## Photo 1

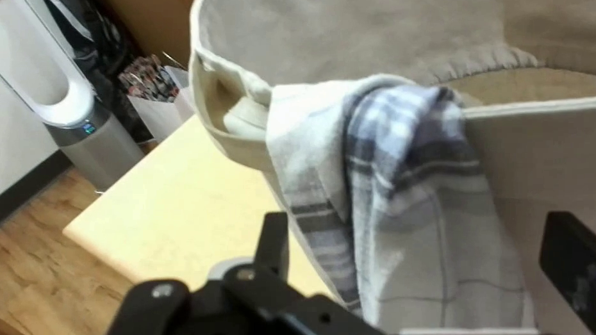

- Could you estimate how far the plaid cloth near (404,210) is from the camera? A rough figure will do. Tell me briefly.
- 182 mm from the camera.
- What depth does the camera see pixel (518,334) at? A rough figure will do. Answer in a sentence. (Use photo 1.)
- Pixel (518,334) sits about 95 mm away.
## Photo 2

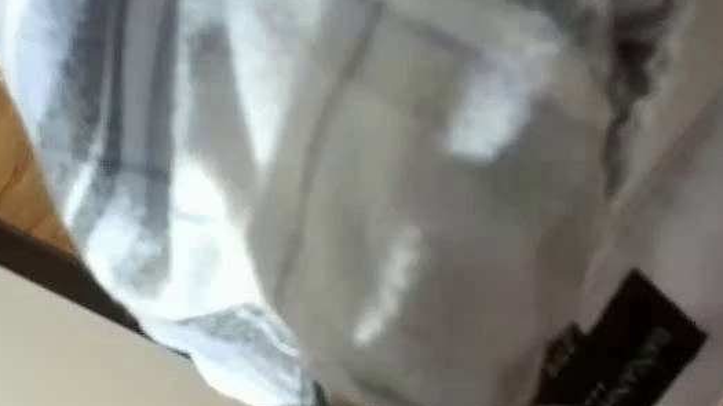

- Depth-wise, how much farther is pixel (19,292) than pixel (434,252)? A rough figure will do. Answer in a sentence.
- My estimate is 1781 mm.
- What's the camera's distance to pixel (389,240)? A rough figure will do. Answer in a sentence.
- Its depth is about 125 mm.
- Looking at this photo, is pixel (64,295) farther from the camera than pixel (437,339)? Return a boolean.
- true
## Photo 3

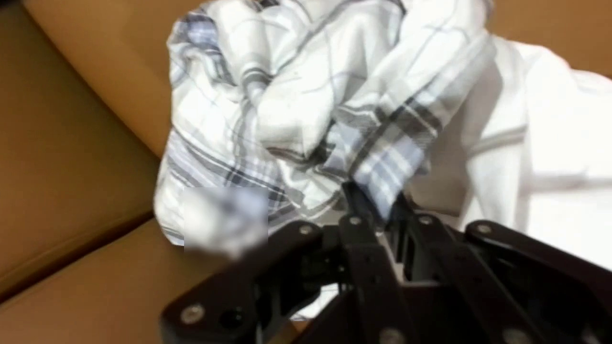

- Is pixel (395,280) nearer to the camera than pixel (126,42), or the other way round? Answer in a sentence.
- Pixel (395,280) is in front.
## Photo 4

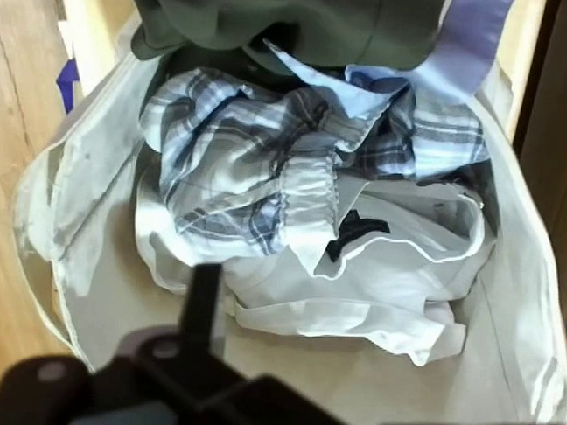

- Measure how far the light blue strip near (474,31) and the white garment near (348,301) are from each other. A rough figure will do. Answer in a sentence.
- It comes to 298 mm.
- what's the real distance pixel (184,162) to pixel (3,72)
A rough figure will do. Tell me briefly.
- ~869 mm
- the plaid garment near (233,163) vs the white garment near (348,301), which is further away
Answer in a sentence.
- The white garment is further.
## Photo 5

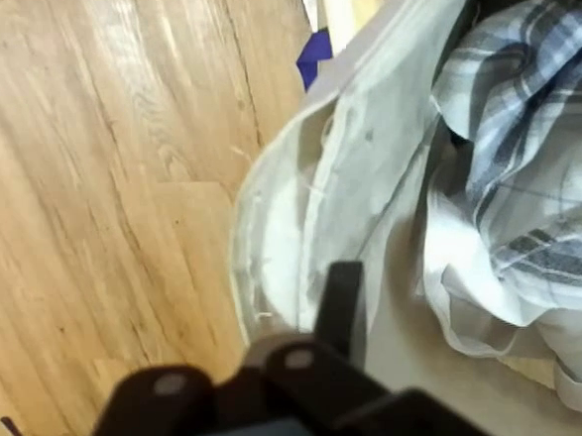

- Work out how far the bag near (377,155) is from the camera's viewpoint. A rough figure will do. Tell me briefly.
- Roughly 232 mm from the viewpoint.
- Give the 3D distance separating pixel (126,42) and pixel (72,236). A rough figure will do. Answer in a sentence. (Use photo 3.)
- It's about 245 mm.
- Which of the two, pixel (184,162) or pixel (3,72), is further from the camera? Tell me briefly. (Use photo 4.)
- Looks like pixel (3,72).
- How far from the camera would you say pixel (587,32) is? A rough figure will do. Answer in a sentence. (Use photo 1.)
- It's about 459 mm away.
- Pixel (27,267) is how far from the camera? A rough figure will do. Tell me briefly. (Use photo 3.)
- Somewhere near 363 mm.
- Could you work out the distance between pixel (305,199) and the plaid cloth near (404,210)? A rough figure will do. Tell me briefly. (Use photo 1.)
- About 47 mm, straight-line.
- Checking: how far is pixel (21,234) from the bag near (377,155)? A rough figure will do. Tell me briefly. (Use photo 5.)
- 1341 mm
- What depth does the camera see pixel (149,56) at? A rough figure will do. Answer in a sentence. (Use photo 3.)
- It's roughly 437 mm from the lens.
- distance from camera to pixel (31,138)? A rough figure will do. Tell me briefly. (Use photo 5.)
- Around 1330 mm.
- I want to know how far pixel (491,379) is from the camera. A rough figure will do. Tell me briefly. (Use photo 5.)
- Estimated at 454 mm.
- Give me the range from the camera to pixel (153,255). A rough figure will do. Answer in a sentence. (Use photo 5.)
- That's 1425 mm.
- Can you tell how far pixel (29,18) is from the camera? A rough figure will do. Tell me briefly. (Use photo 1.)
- Roughly 1495 mm.
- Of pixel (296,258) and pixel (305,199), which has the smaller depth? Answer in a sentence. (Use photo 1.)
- Pixel (305,199) is closer to the camera.
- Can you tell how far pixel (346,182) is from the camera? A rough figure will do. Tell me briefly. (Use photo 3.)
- Estimated at 158 mm.
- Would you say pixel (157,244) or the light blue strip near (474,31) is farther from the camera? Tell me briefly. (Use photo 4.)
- Pixel (157,244), by depth.
